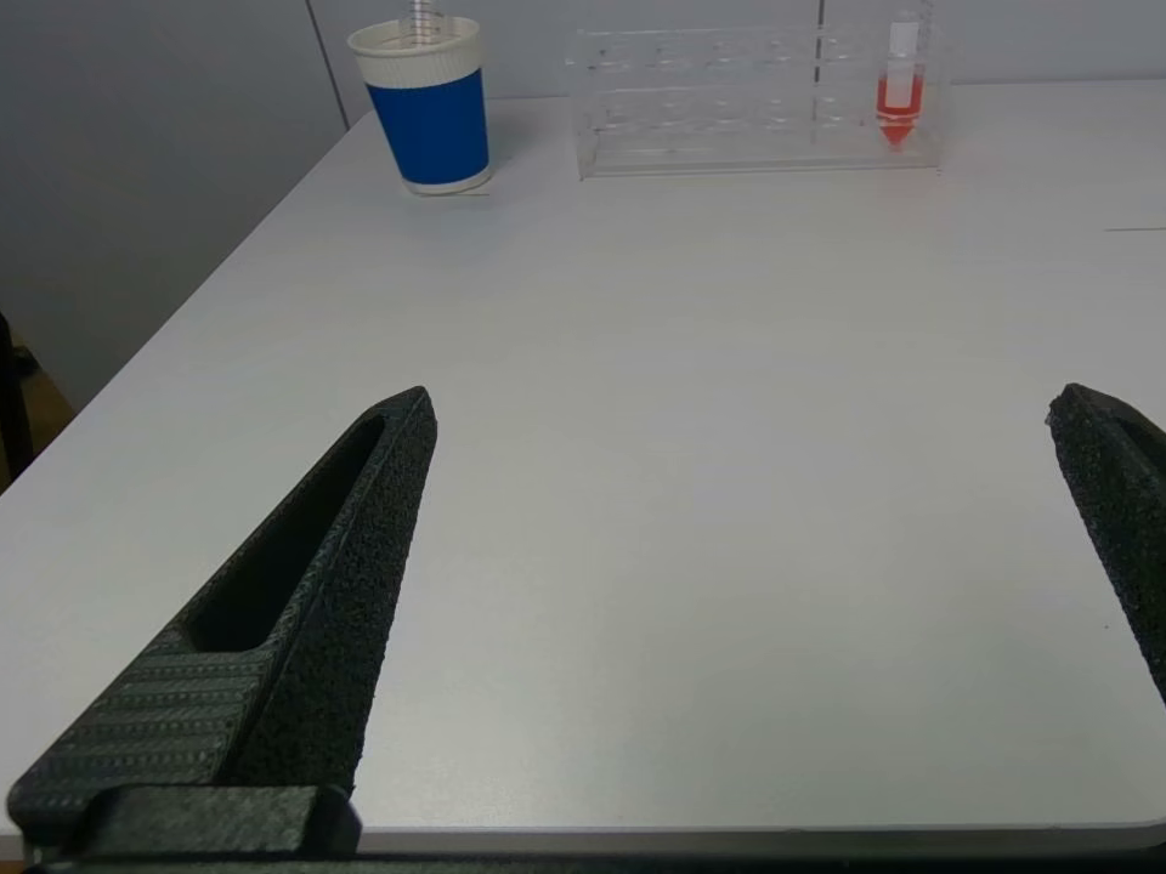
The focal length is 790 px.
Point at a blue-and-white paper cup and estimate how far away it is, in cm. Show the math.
Position in the image: (426, 102)
Edge pixels: (376, 111), (483, 102)
Size in the image = sqrt((483 - 376)^2 + (111 - 102)^2) = 107 px
Real size ≈ 6.5 cm
Distance = focal length * real size / size in the image = 790 * 6.5 / 107 = 48.0 cm
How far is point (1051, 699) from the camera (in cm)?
22.6
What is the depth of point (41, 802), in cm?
6.1
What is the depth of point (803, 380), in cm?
34.6
